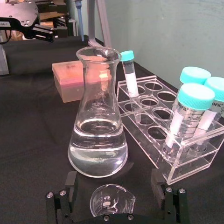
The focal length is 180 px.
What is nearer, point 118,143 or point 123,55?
point 118,143

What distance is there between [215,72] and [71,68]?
0.50 meters

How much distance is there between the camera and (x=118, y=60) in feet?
0.56

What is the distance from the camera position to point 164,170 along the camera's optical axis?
0.24 m

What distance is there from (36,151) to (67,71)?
177mm

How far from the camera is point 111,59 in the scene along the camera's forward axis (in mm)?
186

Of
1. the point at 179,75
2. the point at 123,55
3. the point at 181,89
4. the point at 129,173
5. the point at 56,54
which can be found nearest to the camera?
the point at 181,89

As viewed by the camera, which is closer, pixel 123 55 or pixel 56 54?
pixel 123 55

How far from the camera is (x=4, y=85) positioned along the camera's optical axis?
1.348ft

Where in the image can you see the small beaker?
(112, 201)

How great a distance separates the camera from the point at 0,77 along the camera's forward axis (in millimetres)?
443

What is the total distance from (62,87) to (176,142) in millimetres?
235

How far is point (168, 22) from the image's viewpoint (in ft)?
2.45

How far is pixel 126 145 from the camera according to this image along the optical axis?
24.7 centimetres

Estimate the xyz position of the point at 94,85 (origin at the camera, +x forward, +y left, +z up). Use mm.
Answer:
(182, 17, 26)

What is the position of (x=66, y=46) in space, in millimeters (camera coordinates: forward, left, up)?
(665, 166, 241)

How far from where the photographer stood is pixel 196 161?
0.25m

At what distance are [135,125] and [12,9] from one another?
0.29m
